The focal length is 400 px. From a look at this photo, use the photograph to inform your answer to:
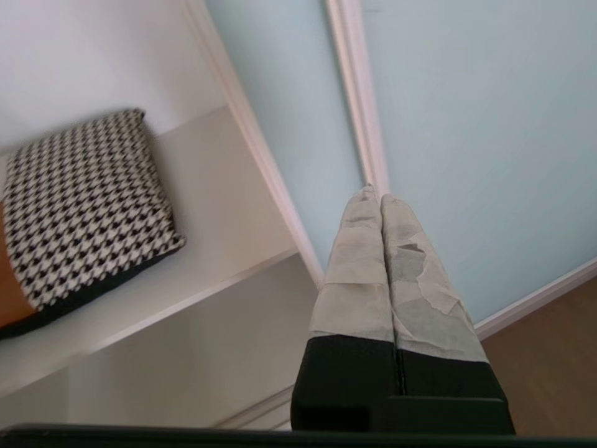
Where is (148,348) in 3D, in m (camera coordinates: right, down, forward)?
(-0.408, 0.343, 1.147)

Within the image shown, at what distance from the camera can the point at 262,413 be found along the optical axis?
965mm

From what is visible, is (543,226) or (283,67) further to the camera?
(543,226)

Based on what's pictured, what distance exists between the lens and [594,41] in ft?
1.444

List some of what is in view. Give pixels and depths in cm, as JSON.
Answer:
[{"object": "white frame strip", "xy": [360, 99], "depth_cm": 38.2}, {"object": "sliding door", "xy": [531, 124], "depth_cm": 50.7}]

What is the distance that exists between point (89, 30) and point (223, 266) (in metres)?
0.508

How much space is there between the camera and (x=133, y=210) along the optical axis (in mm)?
654

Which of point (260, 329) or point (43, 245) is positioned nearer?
point (43, 245)

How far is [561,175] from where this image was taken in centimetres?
62.0

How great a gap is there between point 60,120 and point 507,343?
114.5 cm

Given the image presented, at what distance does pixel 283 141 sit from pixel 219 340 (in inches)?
31.98

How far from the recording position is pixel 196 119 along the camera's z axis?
94.9cm

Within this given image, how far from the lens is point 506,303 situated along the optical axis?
0.928 meters

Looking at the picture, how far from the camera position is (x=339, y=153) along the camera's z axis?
462 millimetres

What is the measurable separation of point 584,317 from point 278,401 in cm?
80.7

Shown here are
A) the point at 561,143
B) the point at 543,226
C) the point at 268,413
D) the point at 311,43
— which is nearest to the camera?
the point at 311,43

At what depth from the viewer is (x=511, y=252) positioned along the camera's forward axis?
29.77 inches

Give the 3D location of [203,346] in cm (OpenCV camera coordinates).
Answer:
(-25.2, 33.2, 110.8)
